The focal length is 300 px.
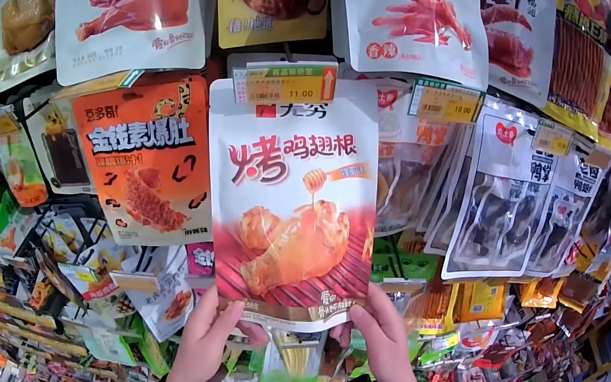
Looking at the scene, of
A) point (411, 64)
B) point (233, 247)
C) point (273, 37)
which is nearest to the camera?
point (411, 64)

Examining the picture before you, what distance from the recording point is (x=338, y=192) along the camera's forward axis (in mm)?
293

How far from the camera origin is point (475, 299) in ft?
2.11

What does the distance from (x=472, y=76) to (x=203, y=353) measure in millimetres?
399

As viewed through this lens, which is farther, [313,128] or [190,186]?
[190,186]

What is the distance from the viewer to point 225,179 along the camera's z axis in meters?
0.28

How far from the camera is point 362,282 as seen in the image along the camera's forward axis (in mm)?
295

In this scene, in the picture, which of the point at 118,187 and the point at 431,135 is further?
the point at 431,135

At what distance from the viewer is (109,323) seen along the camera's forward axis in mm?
627

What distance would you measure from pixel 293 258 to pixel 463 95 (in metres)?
0.23

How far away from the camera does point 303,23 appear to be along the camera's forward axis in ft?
1.16

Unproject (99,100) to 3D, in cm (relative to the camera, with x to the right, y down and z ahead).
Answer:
(-24.1, -11.6, 28.9)

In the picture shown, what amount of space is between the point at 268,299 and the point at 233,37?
0.924 feet

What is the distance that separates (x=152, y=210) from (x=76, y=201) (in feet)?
1.30

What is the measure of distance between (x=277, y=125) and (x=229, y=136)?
48 millimetres

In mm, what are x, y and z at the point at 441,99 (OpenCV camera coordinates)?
(135, -91, 266)

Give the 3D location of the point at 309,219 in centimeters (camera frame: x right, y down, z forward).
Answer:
(0.3, 2.6, 27.5)

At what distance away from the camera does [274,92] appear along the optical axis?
0.856 ft

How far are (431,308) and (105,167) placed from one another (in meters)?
0.74

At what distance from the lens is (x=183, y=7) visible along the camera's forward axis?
249mm

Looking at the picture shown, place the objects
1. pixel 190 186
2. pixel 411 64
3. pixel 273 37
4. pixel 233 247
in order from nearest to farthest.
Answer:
1. pixel 411 64
2. pixel 233 247
3. pixel 273 37
4. pixel 190 186

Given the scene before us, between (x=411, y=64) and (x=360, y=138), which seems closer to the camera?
(x=411, y=64)

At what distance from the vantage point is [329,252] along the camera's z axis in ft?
0.92
